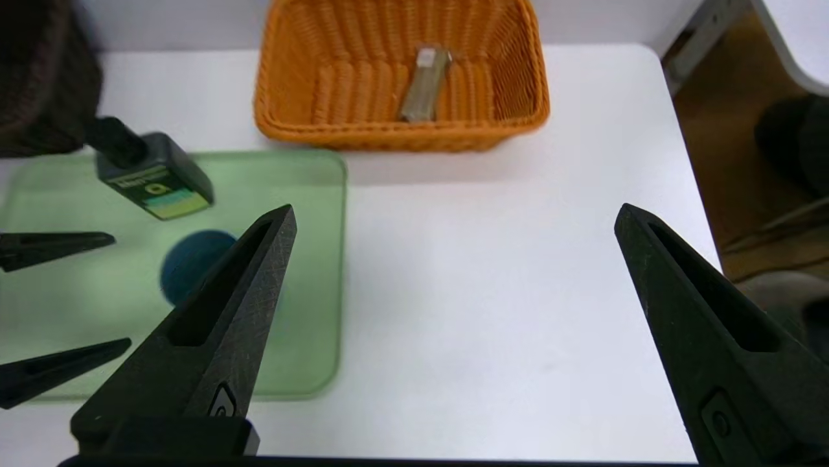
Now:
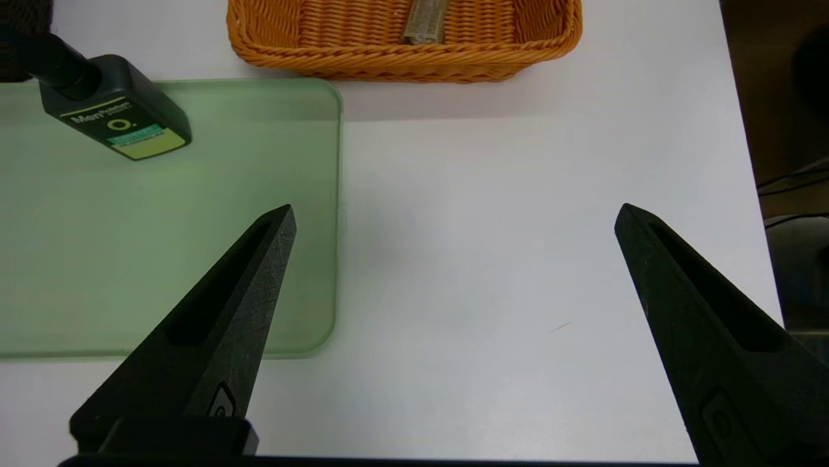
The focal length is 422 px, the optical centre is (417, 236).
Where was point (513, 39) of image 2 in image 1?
[494, 117]
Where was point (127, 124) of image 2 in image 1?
[162, 189]
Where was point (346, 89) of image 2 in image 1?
[351, 159]
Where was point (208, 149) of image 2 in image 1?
[228, 210]
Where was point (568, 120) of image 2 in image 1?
[544, 185]
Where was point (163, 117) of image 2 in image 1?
[192, 183]
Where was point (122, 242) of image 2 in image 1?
[145, 293]
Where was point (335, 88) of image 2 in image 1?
[341, 158]
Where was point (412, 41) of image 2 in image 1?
[408, 119]
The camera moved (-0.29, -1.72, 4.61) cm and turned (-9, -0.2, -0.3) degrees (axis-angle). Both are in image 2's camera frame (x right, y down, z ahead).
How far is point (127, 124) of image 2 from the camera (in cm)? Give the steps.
In image 1: (162, 189)
Lens distortion: small
Without the rotation = (162, 189) rotated by (9, 0.2, 0.3) degrees = (157, 119)
Parallax in x = 157 - 127 = 30 px
Pixels from centre = 157 - 417 = -260 px
Depth = (focal length * move right - pixels from centre * move ahead) / parallax = (422 * (-0.29) - (-260) * 4.61) / 30 = (-122.38 - (-1198.6)) / 30 = 1076.22 / 30 = 35.9 cm
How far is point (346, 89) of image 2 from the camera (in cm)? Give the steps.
In image 1: (351, 159)
Lens distortion: small
Without the rotation = (351, 159) rotated by (9, 0.2, 0.3) degrees = (350, 88)
Parallax in x = 350 - 346 = 4 px, too small to triangulate
Estimated depth: about 43.4 cm
